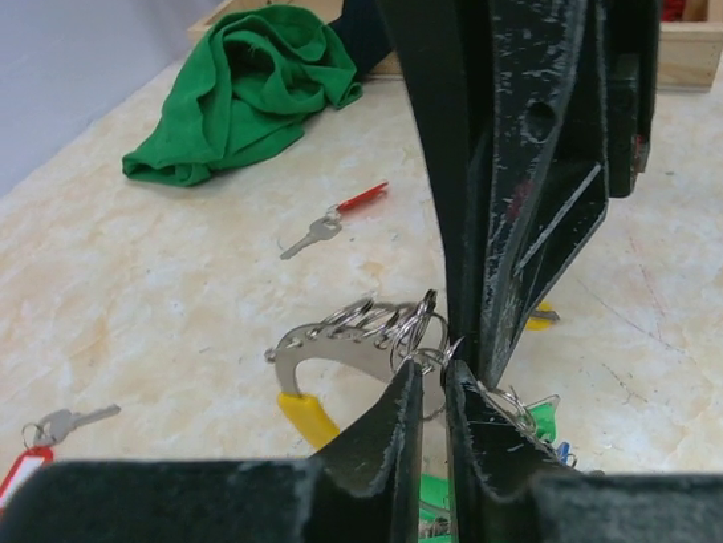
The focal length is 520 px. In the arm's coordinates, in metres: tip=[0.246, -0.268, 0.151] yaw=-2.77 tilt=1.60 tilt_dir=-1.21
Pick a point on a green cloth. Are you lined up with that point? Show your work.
Green cloth: pixel (269, 67)
Spot straight below the gripper: (493, 533)
Error right in the image ≈ -0.160 m
Error up in the image ≈ 0.381 m
Image right, in the arm's axes = (cos(yaw), sin(yaw)) = (cos(-2.77), sin(-2.77)) = (-0.932, -0.363)
Image up, in the arm's axes = (-sin(yaw), cos(yaw)) = (0.363, -0.932)
Move = error right * image right + error up * image up = -0.160 * (-0.932, -0.363) + 0.381 * (0.363, -0.932) = (0.287, -0.297) m
New position = tip + move = (0.246, -0.268) + (0.287, -0.297) = (0.533, -0.565) m
Length of the move = sqrt(0.287^2 + (-0.297)^2) = 0.413 m
Lined up (within 0.02 m)? 0.413 >= 0.02, so no
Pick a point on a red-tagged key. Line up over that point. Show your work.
Red-tagged key: pixel (378, 190)
Spot straight below the gripper: (493, 533)
Error right in the image ≈ -0.071 m
Error up in the image ≈ 0.268 m
Image right, in the arm's axes = (cos(yaw), sin(yaw)) = (cos(-2.77), sin(-2.77)) = (-0.932, -0.363)
Image up, in the arm's axes = (-sin(yaw), cos(yaw)) = (0.363, -0.932)
Move = error right * image right + error up * image up = -0.071 * (-0.932, -0.363) + 0.268 * (0.363, -0.932) = (0.163, -0.224) m
New position = tip + move = (0.246, -0.268) + (0.163, -0.224) = (0.409, -0.492) m
Length of the move = sqrt(0.163^2 + (-0.224)^2) = 0.277 m
Already lined up (within 0.02 m)? 0.277 >= 0.02, so no
